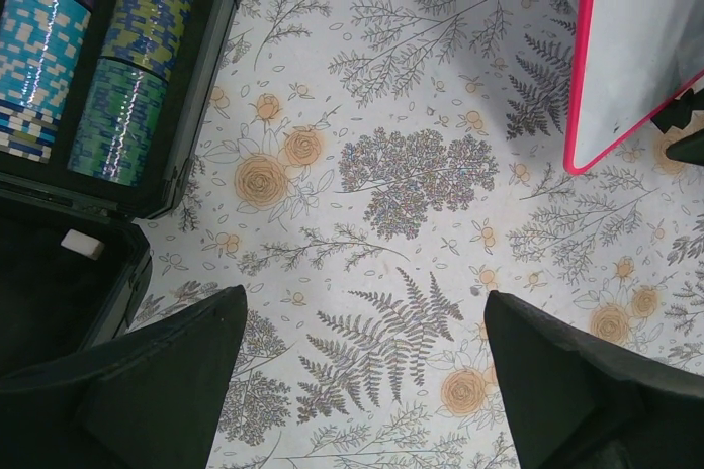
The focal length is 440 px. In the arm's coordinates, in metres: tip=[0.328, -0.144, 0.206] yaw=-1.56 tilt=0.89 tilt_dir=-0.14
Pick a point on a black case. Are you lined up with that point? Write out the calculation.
Black case: at (40, 300)
Where the gripper would land if lowered vertically: (319, 272)
Offset right in the image ≈ -0.161 m
Offset up in the image ≈ -0.011 m
Image right, in the arm's axes = (cos(yaw), sin(yaw)) = (cos(-1.56), sin(-1.56)) = (0.011, -1.000)
Image up, in the arm's axes = (-sin(yaw), cos(yaw)) = (1.000, 0.011)
Move = offset right · image right + offset up · image up = -0.161 · (0.011, -1.000) + (-0.011) · (1.000, 0.011) = (-0.013, 0.161) m
Goal = tip + move = (0.328, -0.144) + (-0.013, 0.161) = (0.315, 0.017) m
Length of the move = √((-0.013)² + 0.161²) = 0.162 m
Lined up (within 0.02 m)? 0.162 ≥ 0.02, so no
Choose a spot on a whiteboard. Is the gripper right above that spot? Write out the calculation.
Whiteboard: at (651, 42)
Where the gripper would land if lowered vertically: (319, 272)
Offset right in the image ≈ 0.215 m
Offset up in the image ≈ 0.158 m
Image right, in the arm's axes = (cos(yaw), sin(yaw)) = (cos(-1.56), sin(-1.56)) = (0.011, -1.000)
Image up, in the arm's axes = (-sin(yaw), cos(yaw)) = (1.000, 0.011)
Move = offset right · image right + offset up · image up = 0.215 · (0.011, -1.000) + 0.158 · (1.000, 0.011) = (0.160, -0.213) m
Goal = tip + move = (0.328, -0.144) + (0.160, -0.213) = (0.488, -0.357) m
Length of the move = √(0.160² + (-0.213)²) = 0.266 m
Lined up (within 0.02 m)? 0.266 ≥ 0.02, so no
